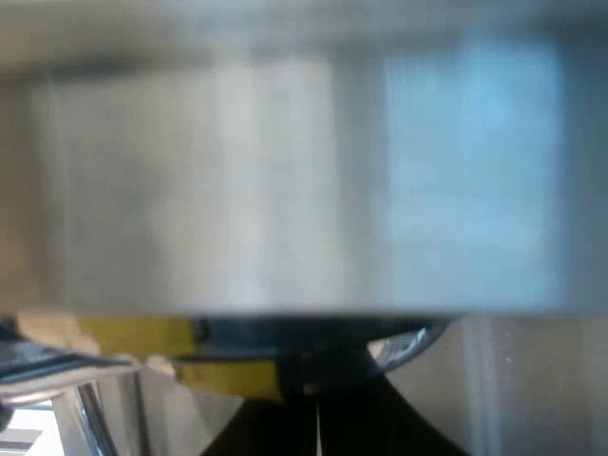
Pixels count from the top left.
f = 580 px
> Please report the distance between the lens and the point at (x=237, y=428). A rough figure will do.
Approximately 4 in
